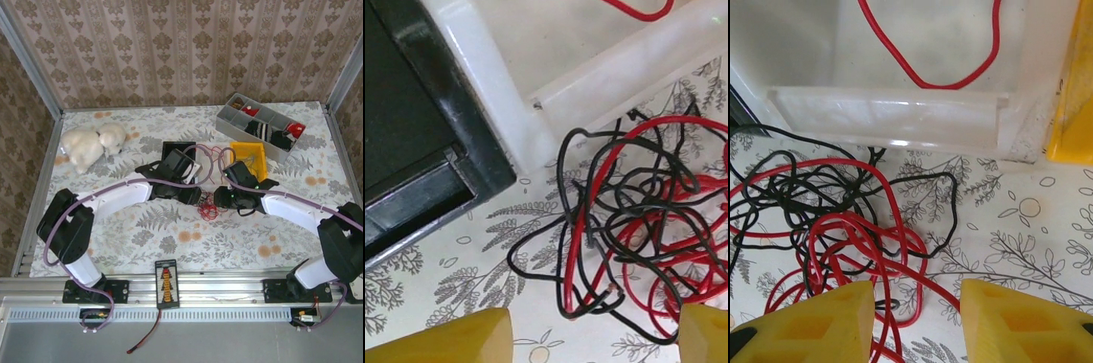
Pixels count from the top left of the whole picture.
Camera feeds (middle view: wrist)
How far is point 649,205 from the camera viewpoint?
6.64 inches

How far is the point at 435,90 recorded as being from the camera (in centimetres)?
10.7

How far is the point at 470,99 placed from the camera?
11.2 centimetres

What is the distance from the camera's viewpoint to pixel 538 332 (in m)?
0.173

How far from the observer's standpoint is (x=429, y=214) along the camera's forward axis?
13.7 cm

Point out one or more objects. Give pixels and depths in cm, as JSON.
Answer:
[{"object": "white tray", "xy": [647, 51], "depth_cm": 13.8}]

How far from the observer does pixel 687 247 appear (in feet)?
0.564

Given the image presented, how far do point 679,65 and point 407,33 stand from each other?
0.315ft

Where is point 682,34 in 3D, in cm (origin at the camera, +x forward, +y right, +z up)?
(13.9, 4.8, 5.2)

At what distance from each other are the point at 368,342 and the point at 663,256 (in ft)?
0.401

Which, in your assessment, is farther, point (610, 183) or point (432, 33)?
point (610, 183)

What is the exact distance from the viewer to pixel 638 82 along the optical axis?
5.69 inches

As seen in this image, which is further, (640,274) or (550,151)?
(640,274)

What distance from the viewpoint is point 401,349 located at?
7.6 centimetres

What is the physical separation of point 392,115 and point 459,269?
2.64 inches

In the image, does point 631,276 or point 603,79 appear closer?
point 603,79

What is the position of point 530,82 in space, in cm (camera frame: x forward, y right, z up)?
(17.4, -0.6, 4.2)

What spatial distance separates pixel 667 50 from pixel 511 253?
0.330 ft
